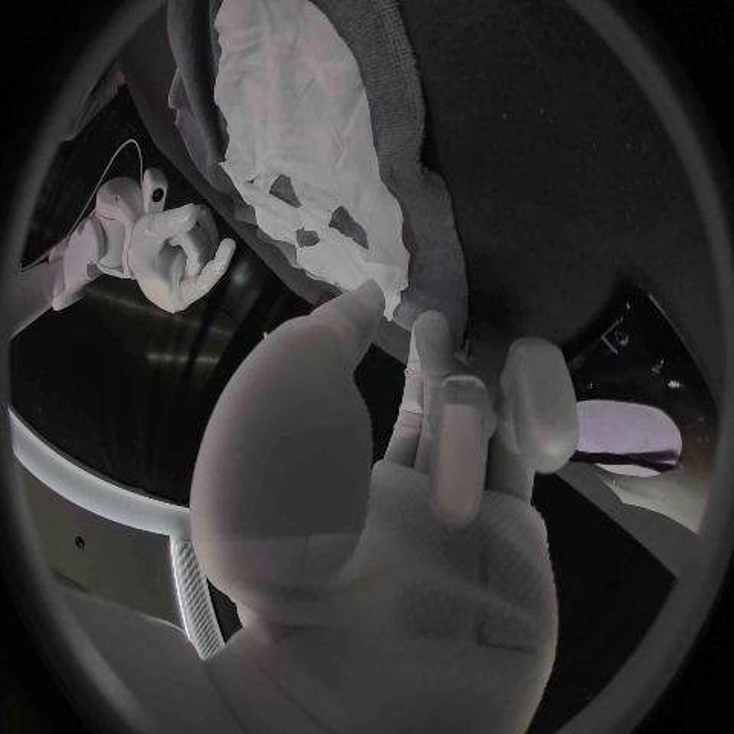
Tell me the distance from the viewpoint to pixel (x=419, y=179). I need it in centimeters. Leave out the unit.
6.6
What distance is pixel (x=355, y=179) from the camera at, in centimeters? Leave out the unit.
8.8
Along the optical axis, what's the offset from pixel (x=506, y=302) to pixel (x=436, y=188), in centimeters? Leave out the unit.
-2.4
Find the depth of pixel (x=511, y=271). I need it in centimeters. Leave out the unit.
7.6
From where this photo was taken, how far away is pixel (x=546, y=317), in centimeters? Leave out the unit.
7.7
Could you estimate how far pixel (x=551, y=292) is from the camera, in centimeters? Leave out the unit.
6.6
